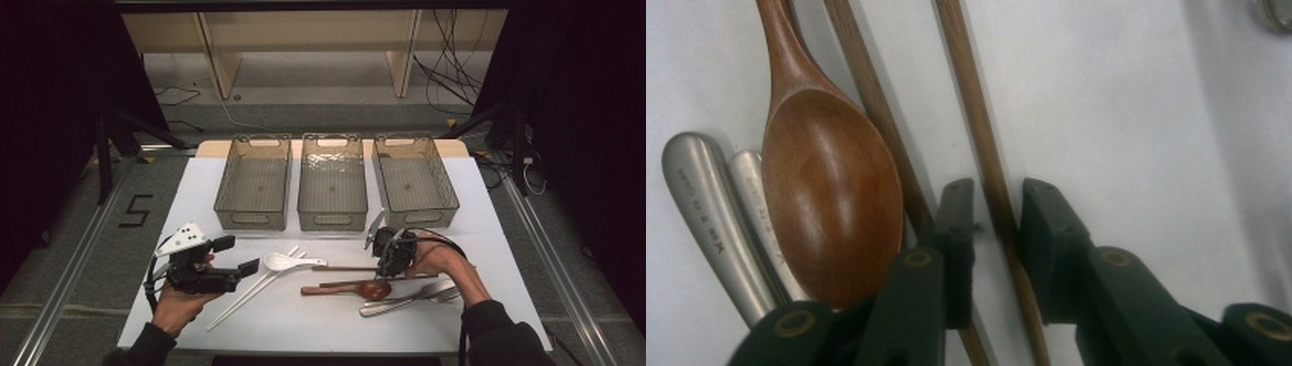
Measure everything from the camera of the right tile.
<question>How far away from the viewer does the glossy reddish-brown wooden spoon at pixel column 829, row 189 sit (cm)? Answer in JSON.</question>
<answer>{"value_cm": 8.6}</answer>
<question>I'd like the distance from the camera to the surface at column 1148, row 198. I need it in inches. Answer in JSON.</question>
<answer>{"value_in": 4.4}</answer>
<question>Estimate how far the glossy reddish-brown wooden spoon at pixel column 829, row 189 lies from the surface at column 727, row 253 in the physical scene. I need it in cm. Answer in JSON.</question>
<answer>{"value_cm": 4.8}</answer>
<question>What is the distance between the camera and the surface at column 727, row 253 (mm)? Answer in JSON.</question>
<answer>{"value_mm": 103}</answer>
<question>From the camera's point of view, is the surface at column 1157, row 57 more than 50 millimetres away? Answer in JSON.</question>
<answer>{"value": true}</answer>
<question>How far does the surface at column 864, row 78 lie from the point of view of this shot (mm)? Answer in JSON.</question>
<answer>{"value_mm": 105}</answer>
